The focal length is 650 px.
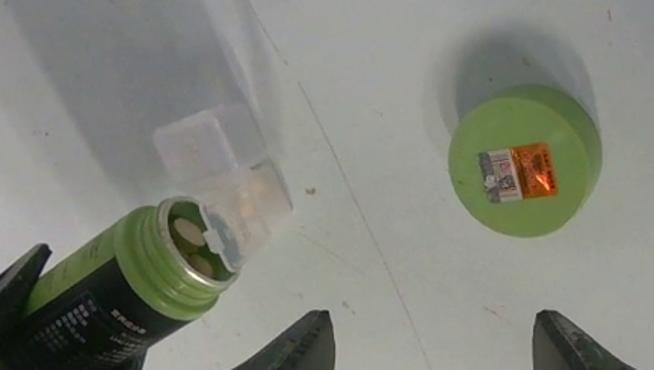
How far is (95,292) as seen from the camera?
0.258 m

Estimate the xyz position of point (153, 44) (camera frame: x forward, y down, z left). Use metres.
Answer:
(0.306, -0.060, 0.073)

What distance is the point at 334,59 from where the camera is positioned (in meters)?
0.255

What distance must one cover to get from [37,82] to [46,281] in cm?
12.6

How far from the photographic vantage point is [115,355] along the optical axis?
27.1cm

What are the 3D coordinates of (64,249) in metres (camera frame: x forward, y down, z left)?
(0.406, 0.039, 0.150)

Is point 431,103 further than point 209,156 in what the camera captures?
No

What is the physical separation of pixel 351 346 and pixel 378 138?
10.7 cm

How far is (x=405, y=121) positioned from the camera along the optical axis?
24.6 cm

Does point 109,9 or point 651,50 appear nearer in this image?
point 651,50

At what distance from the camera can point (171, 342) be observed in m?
0.383

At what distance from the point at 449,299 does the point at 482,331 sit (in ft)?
0.063

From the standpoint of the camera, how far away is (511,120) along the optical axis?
0.203 meters

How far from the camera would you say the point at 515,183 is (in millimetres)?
209

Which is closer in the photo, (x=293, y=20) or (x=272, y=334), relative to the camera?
(x=293, y=20)

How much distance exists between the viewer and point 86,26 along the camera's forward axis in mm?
325
